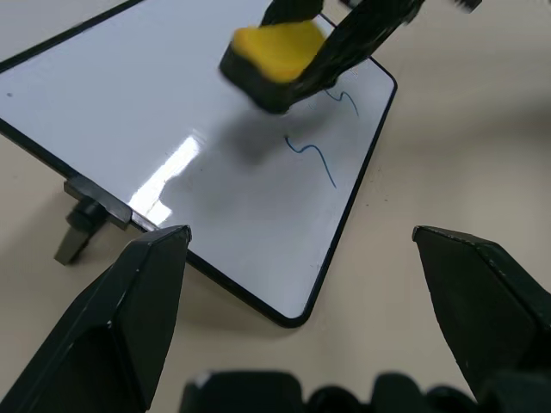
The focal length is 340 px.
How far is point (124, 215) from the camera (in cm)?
15.3
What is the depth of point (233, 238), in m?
0.179
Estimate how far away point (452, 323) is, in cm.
8.2
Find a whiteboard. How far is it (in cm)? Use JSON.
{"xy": [129, 101], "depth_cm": 18.0}
